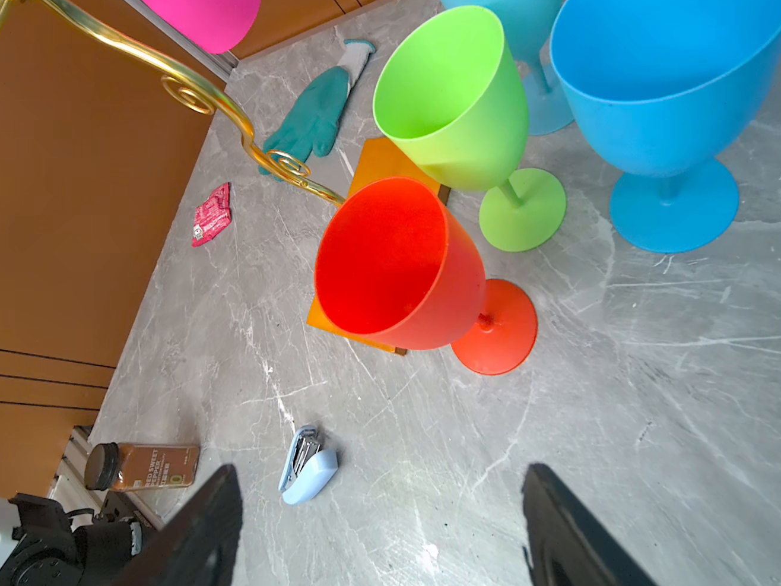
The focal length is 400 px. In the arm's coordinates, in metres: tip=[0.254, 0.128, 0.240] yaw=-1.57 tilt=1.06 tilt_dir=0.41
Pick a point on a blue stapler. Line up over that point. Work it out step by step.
Blue stapler: pixel (309, 466)
Spot straight below the gripper: (576, 473)
Offset right in the picture ≈ -0.217 m
Offset up in the picture ≈ 0.006 m
Picture right, in the arm's axes = (cos(yaw), sin(yaw)) = (cos(-1.57), sin(-1.57)) = (0.001, -1.000)
Picture up, in the arm's axes = (-sin(yaw), cos(yaw)) = (1.000, 0.001)
Move = offset right * picture right + offset up * picture up = -0.217 * (0.001, -1.000) + 0.006 * (1.000, 0.001) = (0.006, 0.217) m
Target = tip + move = (0.254, 0.128) + (0.006, 0.217) = (0.260, 0.345) m
Length of the move = sqrt(0.006^2 + 0.217^2) = 0.217 m
Lined up before the move (within 0.02 m)? 0.217 >= 0.02, so no
